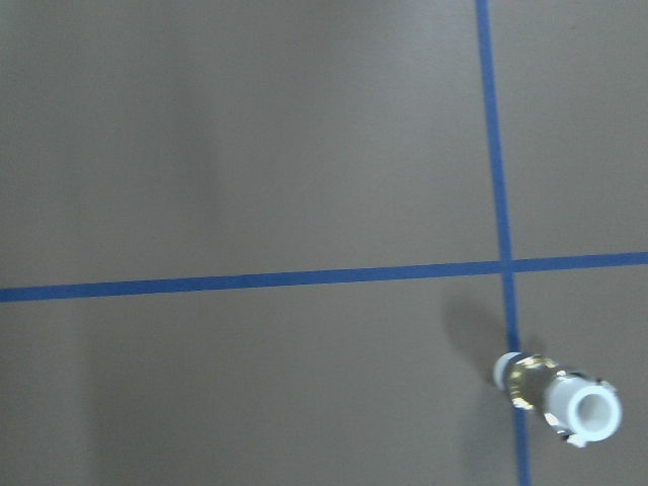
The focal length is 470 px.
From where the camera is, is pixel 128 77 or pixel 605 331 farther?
pixel 605 331

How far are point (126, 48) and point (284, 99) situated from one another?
122mm

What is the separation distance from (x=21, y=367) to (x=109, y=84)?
217mm

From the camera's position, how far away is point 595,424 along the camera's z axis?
278 mm

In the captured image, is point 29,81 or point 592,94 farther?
point 592,94

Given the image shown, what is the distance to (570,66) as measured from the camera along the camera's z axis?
0.369 metres

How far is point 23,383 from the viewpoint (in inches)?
13.49

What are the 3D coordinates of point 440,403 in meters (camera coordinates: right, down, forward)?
(0.090, 0.123, 0.363)

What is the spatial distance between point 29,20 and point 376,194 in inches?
11.23

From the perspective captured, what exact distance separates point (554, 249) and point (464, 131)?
11.7 centimetres

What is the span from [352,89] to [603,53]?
20.3 centimetres

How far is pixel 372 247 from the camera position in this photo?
0.360 m

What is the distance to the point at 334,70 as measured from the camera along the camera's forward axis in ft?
1.171

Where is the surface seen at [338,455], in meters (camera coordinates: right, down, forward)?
(0.011, 0.160, 0.358)

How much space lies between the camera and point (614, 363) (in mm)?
372

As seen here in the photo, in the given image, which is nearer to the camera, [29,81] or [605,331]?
[29,81]

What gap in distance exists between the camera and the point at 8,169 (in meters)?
0.342

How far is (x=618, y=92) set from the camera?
1.219 ft

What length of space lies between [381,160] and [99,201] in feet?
0.696

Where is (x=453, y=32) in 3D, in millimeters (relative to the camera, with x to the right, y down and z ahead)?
(100, -164, 362)

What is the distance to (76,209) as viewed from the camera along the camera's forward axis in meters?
0.345
